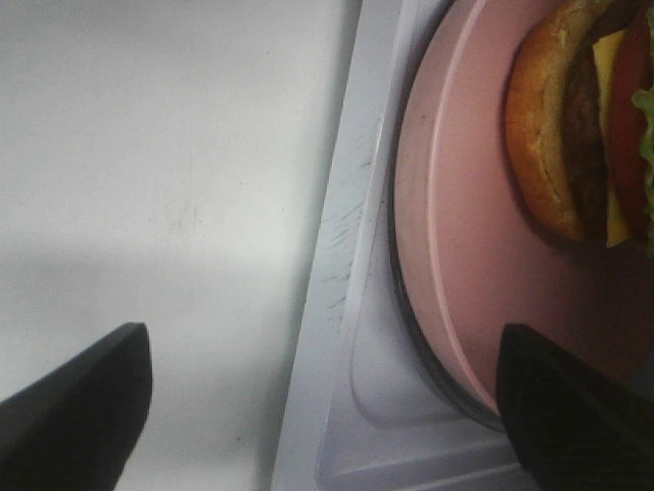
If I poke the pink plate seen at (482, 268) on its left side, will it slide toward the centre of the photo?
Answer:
no
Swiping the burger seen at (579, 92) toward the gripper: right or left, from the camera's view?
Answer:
left
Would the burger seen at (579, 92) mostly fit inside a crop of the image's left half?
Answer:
no
